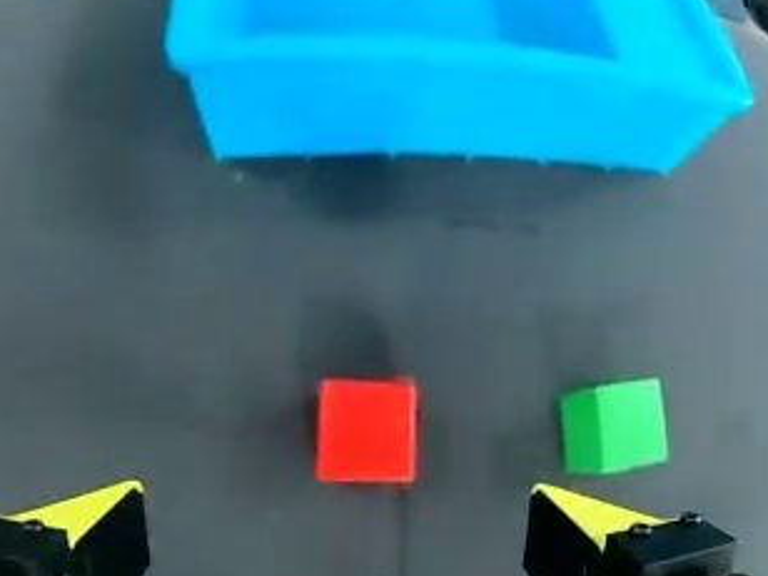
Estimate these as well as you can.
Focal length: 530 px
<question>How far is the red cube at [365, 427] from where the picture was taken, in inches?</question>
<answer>Roughly 6.2 in</answer>
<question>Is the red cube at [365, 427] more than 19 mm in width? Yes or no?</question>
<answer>Yes</answer>
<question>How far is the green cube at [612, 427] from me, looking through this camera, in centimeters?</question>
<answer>Roughly 15.9 cm</answer>
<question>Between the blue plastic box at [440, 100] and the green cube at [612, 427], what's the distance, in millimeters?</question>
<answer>Roughly 130 mm</answer>
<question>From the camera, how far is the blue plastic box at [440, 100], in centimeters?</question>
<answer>Roughly 17.8 cm</answer>
